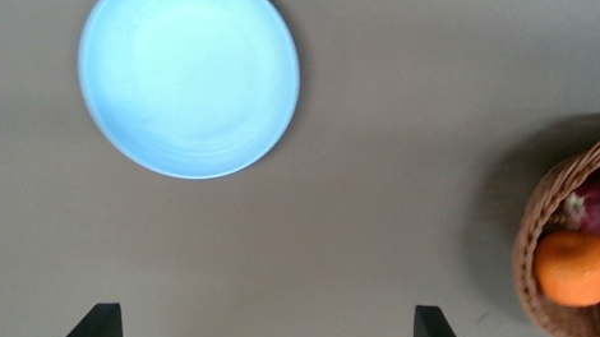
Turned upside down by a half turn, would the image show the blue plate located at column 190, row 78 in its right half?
yes

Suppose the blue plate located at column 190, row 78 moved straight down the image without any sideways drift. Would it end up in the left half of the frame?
yes

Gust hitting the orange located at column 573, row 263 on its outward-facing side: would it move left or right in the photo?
left

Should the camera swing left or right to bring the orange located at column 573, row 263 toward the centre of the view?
right

